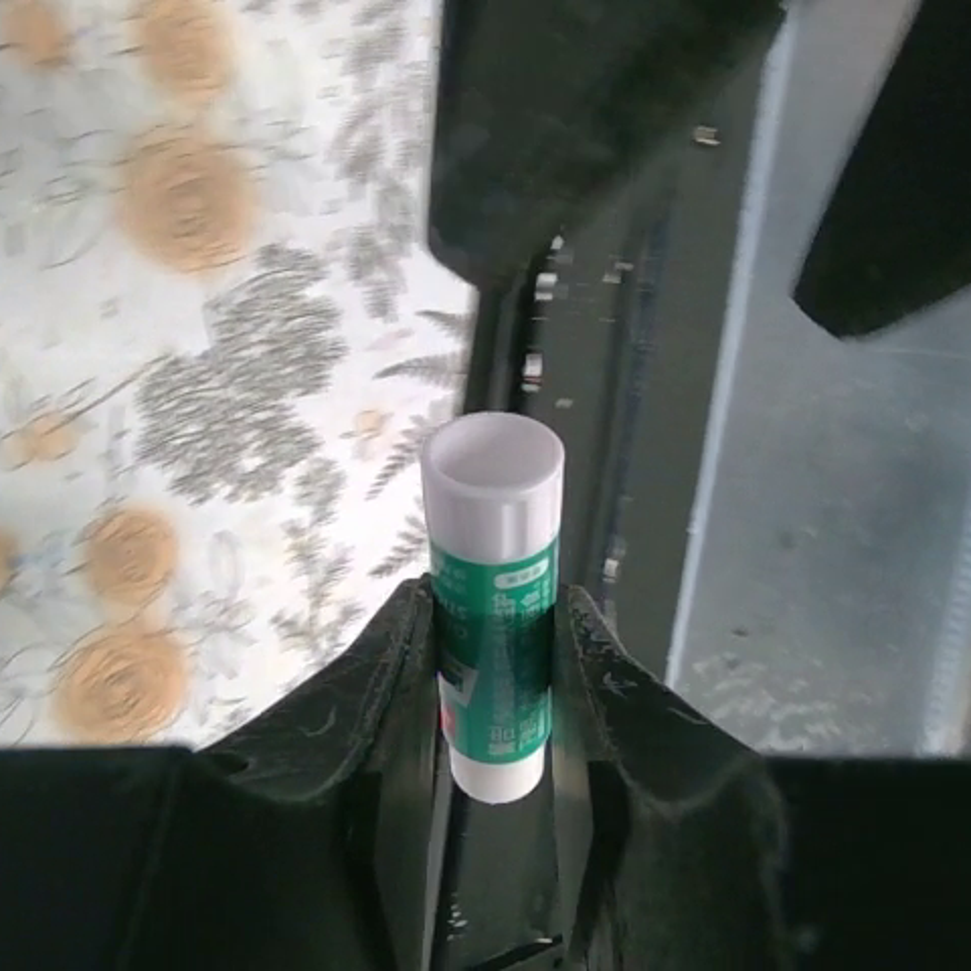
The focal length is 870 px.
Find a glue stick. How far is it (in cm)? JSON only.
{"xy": [494, 454], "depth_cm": 11.9}
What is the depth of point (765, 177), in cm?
41.9
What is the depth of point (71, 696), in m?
0.256
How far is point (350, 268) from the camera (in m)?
0.290
